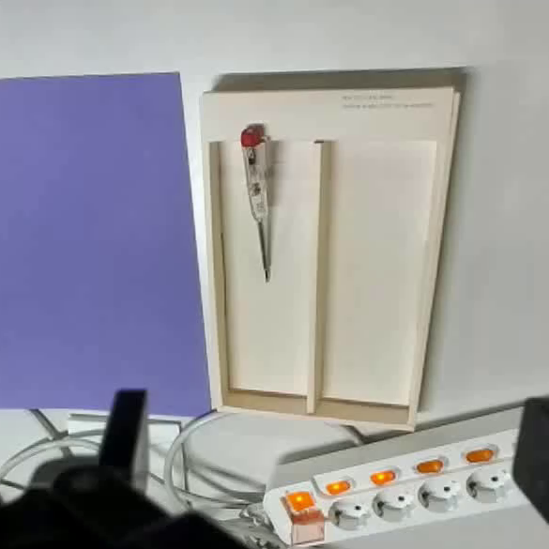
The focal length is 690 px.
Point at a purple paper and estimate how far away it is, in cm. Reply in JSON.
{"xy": [51, 153], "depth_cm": 59.6}
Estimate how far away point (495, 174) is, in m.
0.53
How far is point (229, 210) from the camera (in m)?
0.59
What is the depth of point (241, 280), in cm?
61.6
